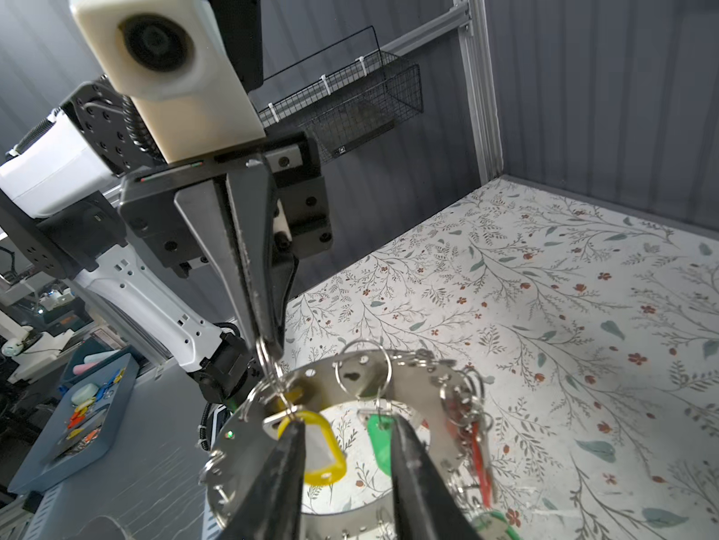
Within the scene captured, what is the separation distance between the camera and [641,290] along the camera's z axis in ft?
1.469

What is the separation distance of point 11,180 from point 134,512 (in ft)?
1.599

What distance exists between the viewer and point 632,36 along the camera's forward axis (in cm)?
47.0

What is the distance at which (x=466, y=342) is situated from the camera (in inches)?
19.36

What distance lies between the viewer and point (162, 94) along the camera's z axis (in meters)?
0.102

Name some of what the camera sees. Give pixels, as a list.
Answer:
- keyring [403, 374]

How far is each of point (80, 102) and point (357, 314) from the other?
1.663 feet

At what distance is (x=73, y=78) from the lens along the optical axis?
0.512 meters

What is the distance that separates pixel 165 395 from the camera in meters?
0.670

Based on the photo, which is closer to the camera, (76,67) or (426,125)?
(76,67)

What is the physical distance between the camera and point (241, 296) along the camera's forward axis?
0.398 feet

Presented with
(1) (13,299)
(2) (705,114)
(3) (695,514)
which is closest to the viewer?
(3) (695,514)

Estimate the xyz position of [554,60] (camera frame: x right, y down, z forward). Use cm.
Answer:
(37.7, -38.0, 59.1)

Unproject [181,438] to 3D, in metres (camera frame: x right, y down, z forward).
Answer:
(-0.333, 0.294, 0.559)

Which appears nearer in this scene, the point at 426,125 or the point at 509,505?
the point at 509,505

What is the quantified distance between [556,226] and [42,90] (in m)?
0.978

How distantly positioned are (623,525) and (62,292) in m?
1.409

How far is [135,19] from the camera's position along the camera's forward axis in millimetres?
84
